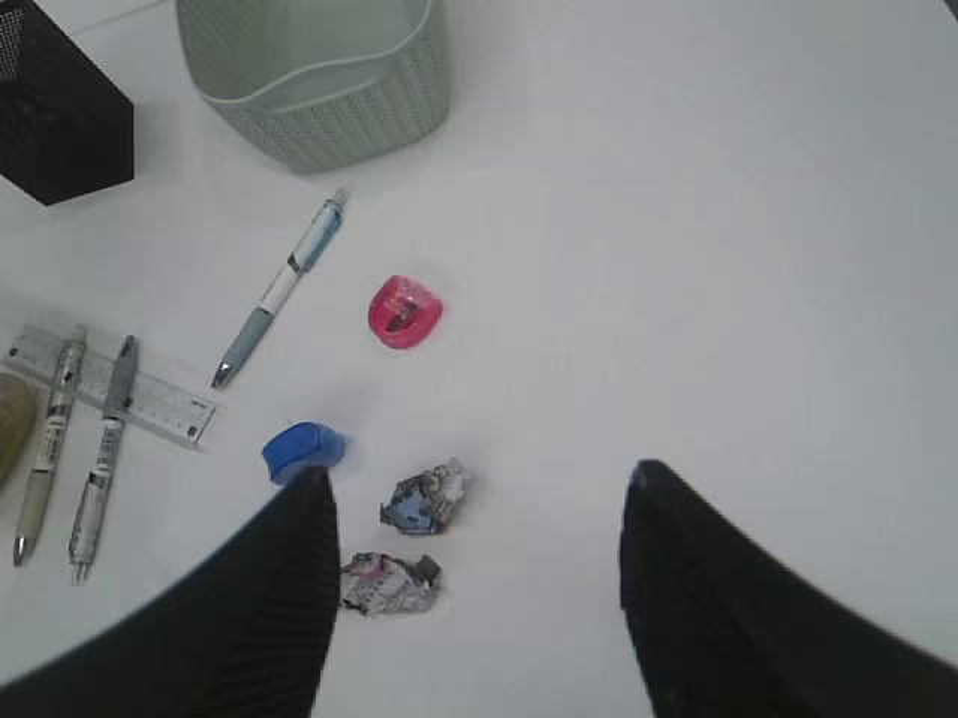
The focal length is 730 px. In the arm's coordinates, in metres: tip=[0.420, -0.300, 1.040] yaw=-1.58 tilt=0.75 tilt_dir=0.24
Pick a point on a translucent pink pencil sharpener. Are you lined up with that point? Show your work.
Translucent pink pencil sharpener: pixel (404, 310)
Where the gripper would land if it went straight down: (583, 530)
Offset right in the image ≈ -0.097 m
Offset up in the image ≈ 0.126 m
Image right, in the arm's axes = (cos(yaw), sin(yaw)) = (cos(-1.58), sin(-1.58)) = (-0.009, -1.000)
Image up, in the arm's axes = (-sin(yaw), cos(yaw)) = (1.000, -0.009)
Move = offset right · image right + offset up · image up = -0.097 · (-0.009, -1.000) + 0.126 · (1.000, -0.009) = (0.127, 0.096) m
Target = tip + move = (0.420, -0.300) + (0.127, 0.096) = (0.547, -0.204) m
Length of the move = √(0.127² + 0.096²) = 0.159 m
Lined up (within 0.02 m)? 0.159 ≥ 0.02, so no
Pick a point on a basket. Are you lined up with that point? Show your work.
Basket: pixel (331, 83)
Where the gripper would land if it went straight down: (583, 530)
Offset right in the image ≈ -0.123 m
Offset up in the image ≈ 0.242 m
Image right, in the arm's axes = (cos(yaw), sin(yaw)) = (cos(-1.58), sin(-1.58)) = (-0.009, -1.000)
Image up, in the arm's axes = (-sin(yaw), cos(yaw)) = (1.000, -0.009)
Move = offset right · image right + offset up · image up = -0.123 · (-0.009, -1.000) + 0.242 · (1.000, -0.009) = (0.243, 0.121) m
Target = tip + move = (0.420, -0.300) + (0.243, 0.121) = (0.663, -0.179) m
Length of the move = √(0.243² + 0.121²) = 0.271 m
Lined up (within 0.02 m)? 0.271 ≥ 0.02, so no
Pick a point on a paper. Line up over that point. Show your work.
Paper: pixel (424, 501)
Where the gripper would land if it went straight down: (583, 530)
Offset right in the image ≈ -0.083 m
Offset up in the image ≈ 0.016 m
Image right, in the arm's axes = (cos(yaw), sin(yaw)) = (cos(-1.58), sin(-1.58)) = (-0.009, -1.000)
Image up, in the arm's axes = (-sin(yaw), cos(yaw)) = (1.000, -0.009)
Move = offset right · image right + offset up · image up = -0.083 · (-0.009, -1.000) + 0.016 · (1.000, -0.009) = (0.017, 0.083) m
Target = tip + move = (0.420, -0.300) + (0.017, 0.083) = (0.437, -0.217) m
Length of the move = √(0.017² + 0.083²) = 0.085 m
Lined up before moving (within 0.02 m)? 0.085 ≥ 0.02, so no
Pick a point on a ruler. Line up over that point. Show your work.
Ruler: pixel (165, 410)
Where the gripper would land if it went straight down: (583, 530)
Offset right in the image ≈ -0.252 m
Offset up in the image ≈ 0.076 m
Image right, in the arm's axes = (cos(yaw), sin(yaw)) = (cos(-1.58), sin(-1.58)) = (-0.009, -1.000)
Image up, in the arm's axes = (-sin(yaw), cos(yaw)) = (1.000, -0.009)
Move = offset right · image right + offset up · image up = -0.252 · (-0.009, -1.000) + 0.076 · (1.000, -0.009) = (0.078, 0.251) m
Target = tip + move = (0.420, -0.300) + (0.078, 0.251) = (0.498, -0.049) m
Length of the move = √(0.078² + 0.251²) = 0.263 m
Lined up before moving (within 0.02 m)? 0.263 ≥ 0.02, so no
